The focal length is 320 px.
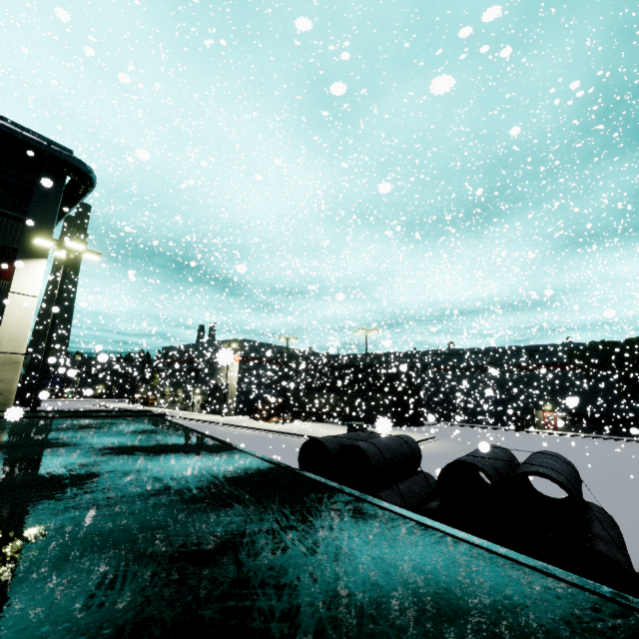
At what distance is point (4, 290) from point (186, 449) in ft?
54.8

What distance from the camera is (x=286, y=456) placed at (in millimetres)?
20031

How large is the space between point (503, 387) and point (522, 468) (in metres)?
46.1

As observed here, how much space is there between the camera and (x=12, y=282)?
13.5m

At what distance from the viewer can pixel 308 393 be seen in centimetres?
4541

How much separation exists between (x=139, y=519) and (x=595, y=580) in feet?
21.0

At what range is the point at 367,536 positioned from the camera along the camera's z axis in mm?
1038

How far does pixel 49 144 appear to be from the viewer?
14.1 metres

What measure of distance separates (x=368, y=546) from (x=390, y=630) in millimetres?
349

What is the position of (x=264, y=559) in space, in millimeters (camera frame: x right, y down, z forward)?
(-152, 658, 875)

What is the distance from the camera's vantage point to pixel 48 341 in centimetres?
1364

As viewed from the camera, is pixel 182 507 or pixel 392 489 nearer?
pixel 182 507

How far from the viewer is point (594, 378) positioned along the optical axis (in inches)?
1518

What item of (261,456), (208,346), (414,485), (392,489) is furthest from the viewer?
(208,346)

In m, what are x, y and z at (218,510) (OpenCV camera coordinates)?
(-0.38, 0.72, 1.21)

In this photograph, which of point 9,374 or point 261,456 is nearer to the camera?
point 261,456

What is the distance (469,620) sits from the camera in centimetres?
67

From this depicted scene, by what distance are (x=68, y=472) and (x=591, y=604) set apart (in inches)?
83.7

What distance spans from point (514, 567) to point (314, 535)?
58 cm

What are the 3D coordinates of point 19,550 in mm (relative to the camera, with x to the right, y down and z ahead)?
(-822, 633, 875)

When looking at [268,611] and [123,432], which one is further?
[123,432]

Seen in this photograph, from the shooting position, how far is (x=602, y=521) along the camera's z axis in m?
4.69

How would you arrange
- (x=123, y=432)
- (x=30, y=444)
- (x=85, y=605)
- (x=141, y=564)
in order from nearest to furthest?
(x=85, y=605) < (x=141, y=564) < (x=30, y=444) < (x=123, y=432)
